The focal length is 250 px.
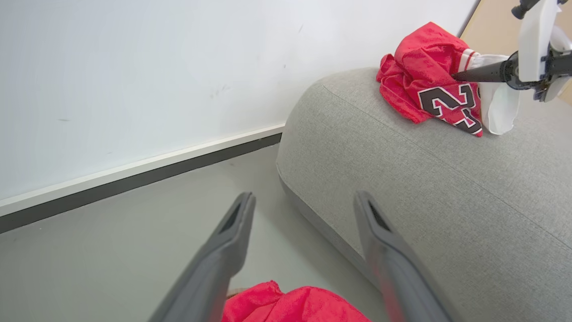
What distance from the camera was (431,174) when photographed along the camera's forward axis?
32.4 cm

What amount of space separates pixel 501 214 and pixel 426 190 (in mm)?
90

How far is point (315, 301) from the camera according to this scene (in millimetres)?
276

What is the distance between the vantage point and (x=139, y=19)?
0.411 meters

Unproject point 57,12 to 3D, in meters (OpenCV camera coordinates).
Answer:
(-0.312, -0.202, 0.342)

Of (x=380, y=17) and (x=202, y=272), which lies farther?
(x=380, y=17)

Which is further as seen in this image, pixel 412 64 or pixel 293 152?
pixel 293 152

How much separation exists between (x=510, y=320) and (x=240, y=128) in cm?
66.6

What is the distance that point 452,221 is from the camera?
1.000 feet

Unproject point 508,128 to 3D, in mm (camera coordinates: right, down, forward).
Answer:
(333, -50, 343)

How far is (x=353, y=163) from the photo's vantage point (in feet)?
1.281

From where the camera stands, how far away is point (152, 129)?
20.91 inches

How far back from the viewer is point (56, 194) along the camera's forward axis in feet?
1.497

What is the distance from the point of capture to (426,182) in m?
0.326

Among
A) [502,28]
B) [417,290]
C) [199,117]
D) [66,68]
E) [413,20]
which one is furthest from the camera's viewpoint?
[502,28]

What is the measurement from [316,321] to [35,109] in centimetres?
51.0

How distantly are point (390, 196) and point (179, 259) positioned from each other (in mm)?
404
